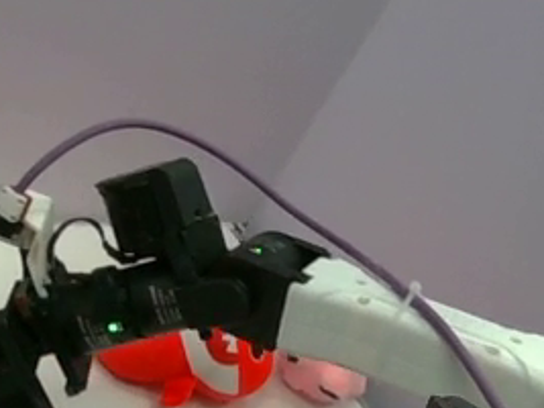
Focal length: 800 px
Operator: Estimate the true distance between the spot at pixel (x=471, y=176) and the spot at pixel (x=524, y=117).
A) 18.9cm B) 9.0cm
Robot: B) 9.0cm
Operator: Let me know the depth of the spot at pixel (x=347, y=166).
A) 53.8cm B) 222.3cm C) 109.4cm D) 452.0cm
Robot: C) 109.4cm
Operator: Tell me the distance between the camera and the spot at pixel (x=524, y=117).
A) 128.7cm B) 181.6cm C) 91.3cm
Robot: C) 91.3cm
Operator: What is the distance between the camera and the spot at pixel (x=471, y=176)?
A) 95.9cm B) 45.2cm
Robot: A) 95.9cm
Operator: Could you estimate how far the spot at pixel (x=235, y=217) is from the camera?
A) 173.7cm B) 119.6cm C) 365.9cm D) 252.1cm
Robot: B) 119.6cm
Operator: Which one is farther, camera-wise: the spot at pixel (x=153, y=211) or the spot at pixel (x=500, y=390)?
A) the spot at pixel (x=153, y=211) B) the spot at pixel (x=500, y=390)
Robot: A) the spot at pixel (x=153, y=211)
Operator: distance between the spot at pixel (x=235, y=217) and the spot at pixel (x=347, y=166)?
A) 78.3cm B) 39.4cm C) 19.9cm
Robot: C) 19.9cm
